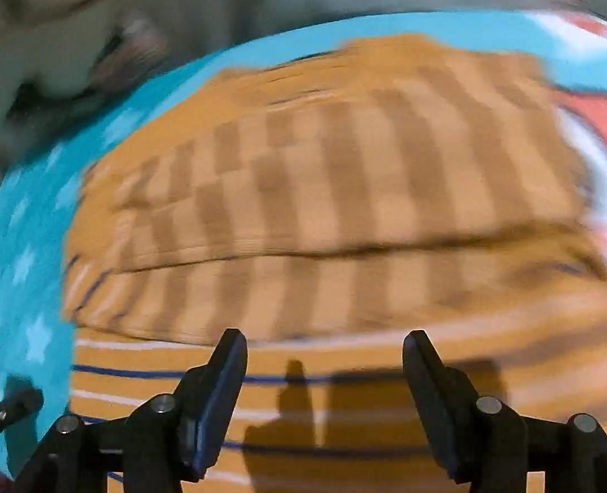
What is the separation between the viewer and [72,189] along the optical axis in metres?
0.337

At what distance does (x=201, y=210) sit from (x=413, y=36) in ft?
0.720

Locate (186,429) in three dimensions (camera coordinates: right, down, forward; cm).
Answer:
(-2.8, 4.3, 7.0)

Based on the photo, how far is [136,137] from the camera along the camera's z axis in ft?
1.004

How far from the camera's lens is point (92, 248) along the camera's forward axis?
256 mm

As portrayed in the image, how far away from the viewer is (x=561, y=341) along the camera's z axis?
148 millimetres

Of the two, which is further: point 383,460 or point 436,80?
point 436,80

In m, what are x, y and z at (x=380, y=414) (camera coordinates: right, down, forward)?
(0.040, 0.089, 0.165)

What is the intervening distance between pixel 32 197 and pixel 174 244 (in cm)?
32.4

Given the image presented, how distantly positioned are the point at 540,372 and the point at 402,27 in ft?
1.039

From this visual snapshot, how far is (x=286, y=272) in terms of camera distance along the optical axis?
0.206 metres

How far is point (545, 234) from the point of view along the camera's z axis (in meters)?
0.169

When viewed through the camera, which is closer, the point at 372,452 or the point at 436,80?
the point at 372,452

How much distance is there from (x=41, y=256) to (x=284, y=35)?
36.7 cm

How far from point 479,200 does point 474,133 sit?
4.8cm

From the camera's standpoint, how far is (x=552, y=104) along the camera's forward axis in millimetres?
198

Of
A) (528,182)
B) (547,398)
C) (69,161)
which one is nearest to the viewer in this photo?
(547,398)

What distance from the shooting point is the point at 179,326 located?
21.9 centimetres

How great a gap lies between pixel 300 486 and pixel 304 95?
27.6 centimetres

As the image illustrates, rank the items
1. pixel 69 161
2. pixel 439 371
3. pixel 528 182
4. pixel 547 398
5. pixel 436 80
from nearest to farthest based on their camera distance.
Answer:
pixel 439 371 < pixel 547 398 < pixel 528 182 < pixel 436 80 < pixel 69 161

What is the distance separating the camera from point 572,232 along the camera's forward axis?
163mm

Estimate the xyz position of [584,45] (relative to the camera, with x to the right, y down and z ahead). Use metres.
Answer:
(0.273, -0.200, 0.211)

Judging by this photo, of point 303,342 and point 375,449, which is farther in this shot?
point 303,342
